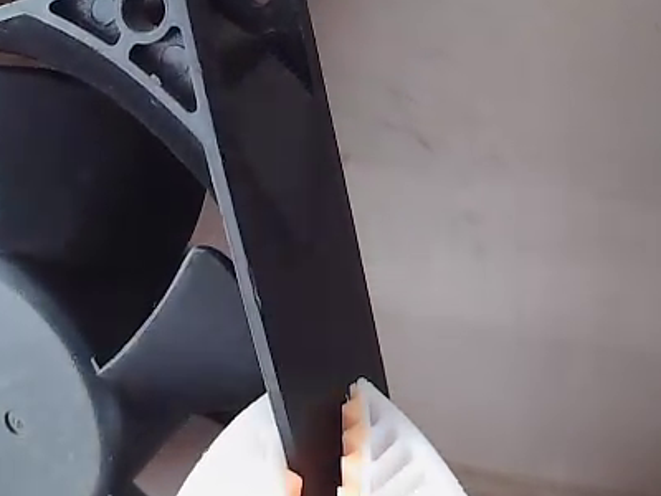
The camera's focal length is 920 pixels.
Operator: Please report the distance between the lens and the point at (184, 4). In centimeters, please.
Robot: Its depth is about 10.9 centimeters.
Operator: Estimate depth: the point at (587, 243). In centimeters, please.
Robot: That's 20.1 centimeters.
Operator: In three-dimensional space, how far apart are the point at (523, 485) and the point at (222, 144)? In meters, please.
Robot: approx 0.139 meters
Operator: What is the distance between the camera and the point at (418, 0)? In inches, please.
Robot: Approximately 8.3 inches.
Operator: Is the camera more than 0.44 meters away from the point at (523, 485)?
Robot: no
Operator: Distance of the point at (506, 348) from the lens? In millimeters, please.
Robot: I'd estimate 213 millimeters.
